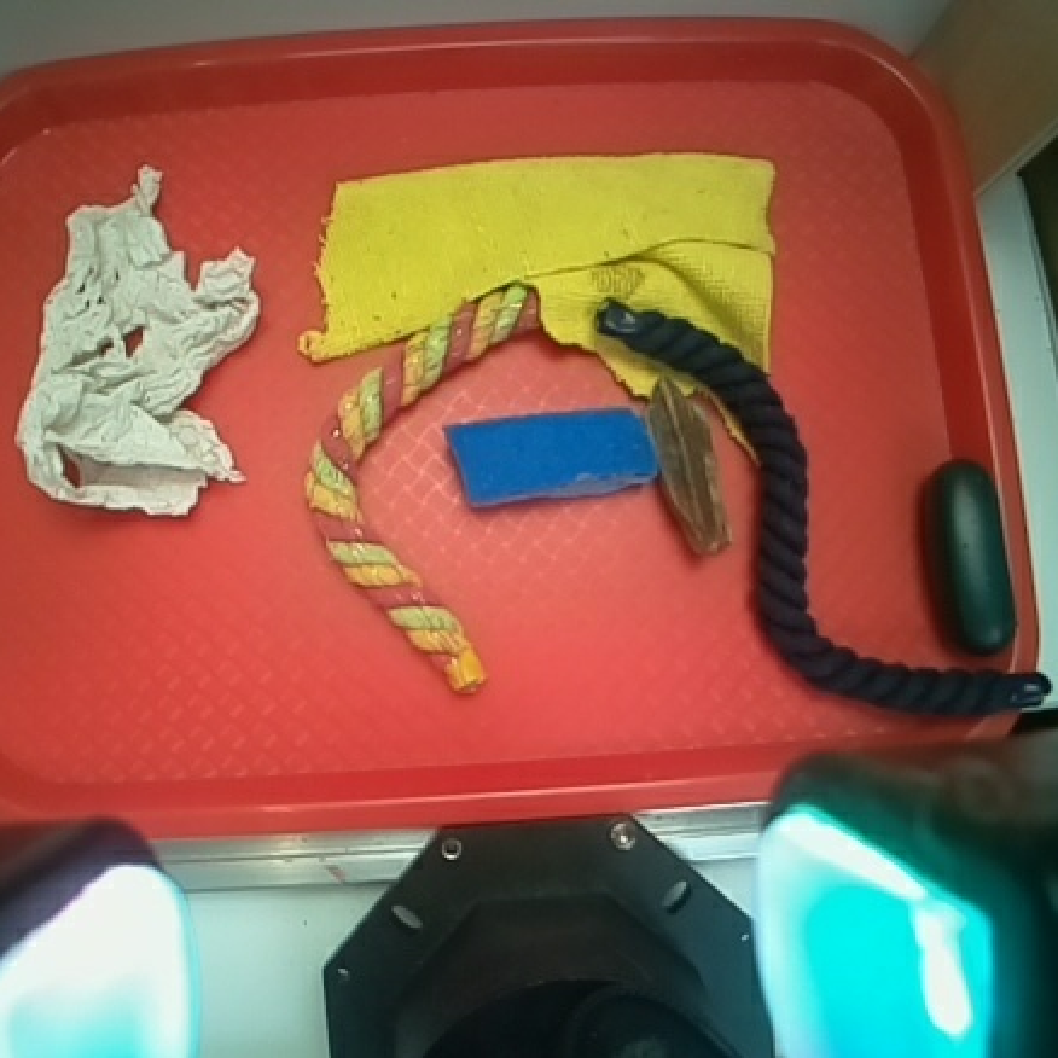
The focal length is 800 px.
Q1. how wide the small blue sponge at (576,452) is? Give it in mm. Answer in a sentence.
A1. For the small blue sponge at (576,452), the width is 29 mm.

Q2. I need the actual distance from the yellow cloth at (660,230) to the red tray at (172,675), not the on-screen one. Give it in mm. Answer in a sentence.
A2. The distance from the yellow cloth at (660,230) to the red tray at (172,675) is 240 mm.

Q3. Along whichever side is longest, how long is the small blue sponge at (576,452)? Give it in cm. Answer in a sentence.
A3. The actual length of the small blue sponge at (576,452) is close to 6.8 cm.

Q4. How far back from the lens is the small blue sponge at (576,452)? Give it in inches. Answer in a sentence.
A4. Looking through the camera, the small blue sponge at (576,452) is about 11.0 in away.

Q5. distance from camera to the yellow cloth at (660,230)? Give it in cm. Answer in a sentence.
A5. Relative to the camera, the yellow cloth at (660,230) sits at a depth of 28.6 cm.

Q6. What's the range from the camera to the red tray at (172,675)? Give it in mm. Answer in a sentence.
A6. The depth of the red tray at (172,675) is 289 mm.

